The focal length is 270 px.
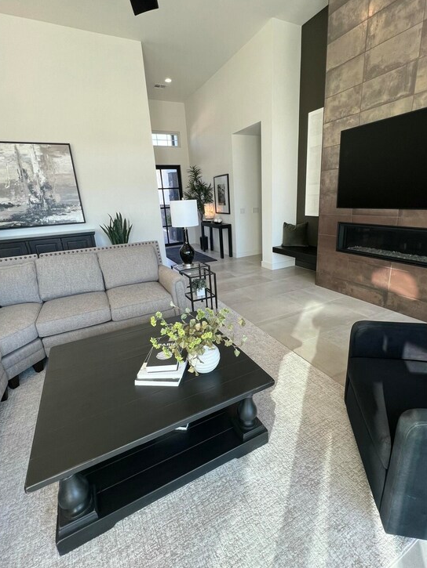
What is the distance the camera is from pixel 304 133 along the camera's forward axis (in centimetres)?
452

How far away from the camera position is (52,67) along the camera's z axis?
13.4ft

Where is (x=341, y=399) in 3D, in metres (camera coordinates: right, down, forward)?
(0.88, 0.79, 1.83)

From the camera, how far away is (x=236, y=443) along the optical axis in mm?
1435

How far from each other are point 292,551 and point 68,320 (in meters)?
2.13

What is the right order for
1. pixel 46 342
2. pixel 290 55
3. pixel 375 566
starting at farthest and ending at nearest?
pixel 290 55 > pixel 46 342 > pixel 375 566

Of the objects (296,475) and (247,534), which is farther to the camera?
(296,475)

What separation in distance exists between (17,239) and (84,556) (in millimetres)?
4160

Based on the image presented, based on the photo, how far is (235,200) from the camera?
584 centimetres

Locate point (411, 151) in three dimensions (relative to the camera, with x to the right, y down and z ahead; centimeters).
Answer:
(203, -136, 262)

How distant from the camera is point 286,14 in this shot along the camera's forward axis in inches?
154

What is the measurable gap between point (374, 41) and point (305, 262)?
2776 mm

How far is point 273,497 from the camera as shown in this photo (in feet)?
4.22

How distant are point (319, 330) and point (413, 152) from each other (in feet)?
6.73

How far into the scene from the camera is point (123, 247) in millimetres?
3193

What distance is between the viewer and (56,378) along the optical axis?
1555mm

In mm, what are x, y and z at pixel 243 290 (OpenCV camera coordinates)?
(471, 87, 4085)

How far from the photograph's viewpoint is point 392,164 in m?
2.81

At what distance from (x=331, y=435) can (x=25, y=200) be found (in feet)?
16.3

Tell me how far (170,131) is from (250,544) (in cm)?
840

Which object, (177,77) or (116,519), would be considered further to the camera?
(177,77)

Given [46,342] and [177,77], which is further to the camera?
[177,77]

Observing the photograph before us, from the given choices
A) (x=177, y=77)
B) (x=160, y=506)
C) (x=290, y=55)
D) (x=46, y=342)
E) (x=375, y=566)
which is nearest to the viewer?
(x=375, y=566)
